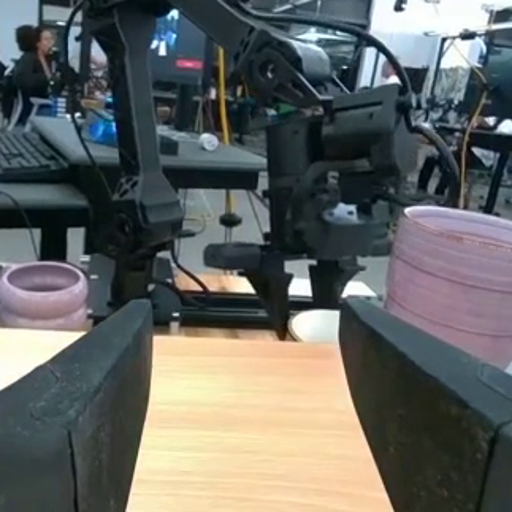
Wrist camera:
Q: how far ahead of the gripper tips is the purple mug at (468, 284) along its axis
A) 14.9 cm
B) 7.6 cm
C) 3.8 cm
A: A) 14.9 cm
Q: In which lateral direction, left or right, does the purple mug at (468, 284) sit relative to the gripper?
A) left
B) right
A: B) right
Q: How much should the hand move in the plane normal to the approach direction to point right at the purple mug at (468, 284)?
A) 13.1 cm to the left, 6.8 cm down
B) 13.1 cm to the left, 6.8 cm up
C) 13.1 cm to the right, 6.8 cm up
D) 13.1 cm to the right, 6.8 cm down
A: D) 13.1 cm to the right, 6.8 cm down
